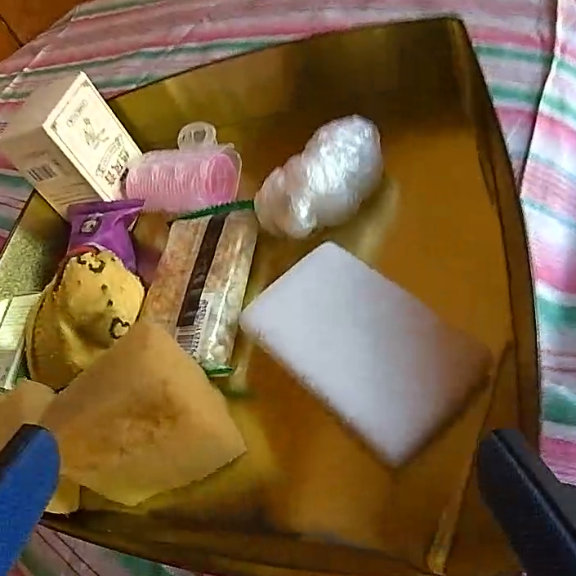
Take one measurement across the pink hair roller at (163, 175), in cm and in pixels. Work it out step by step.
True size: about 7.4 cm
Edge pixels: (122, 186), (239, 156)
Size in the image = sqrt((239 - 122)^2 + (186 - 156)^2) = 121 px
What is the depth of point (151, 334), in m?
0.181
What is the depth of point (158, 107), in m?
0.337
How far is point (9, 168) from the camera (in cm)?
46.2
